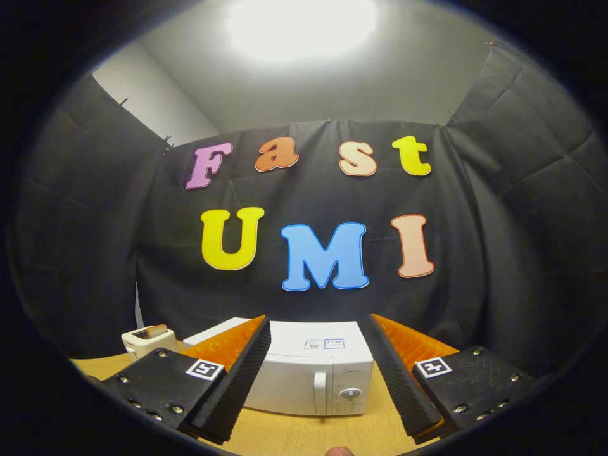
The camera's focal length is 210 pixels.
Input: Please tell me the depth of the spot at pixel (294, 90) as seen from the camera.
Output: 72.6 inches or so.
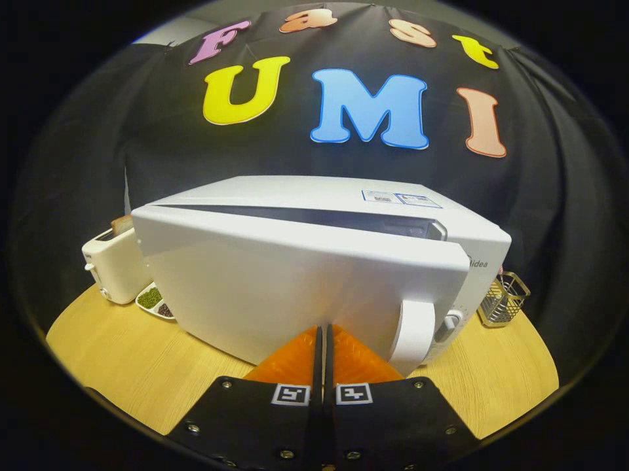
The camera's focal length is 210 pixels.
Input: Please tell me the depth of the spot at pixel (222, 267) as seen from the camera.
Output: 5.9 inches or so.
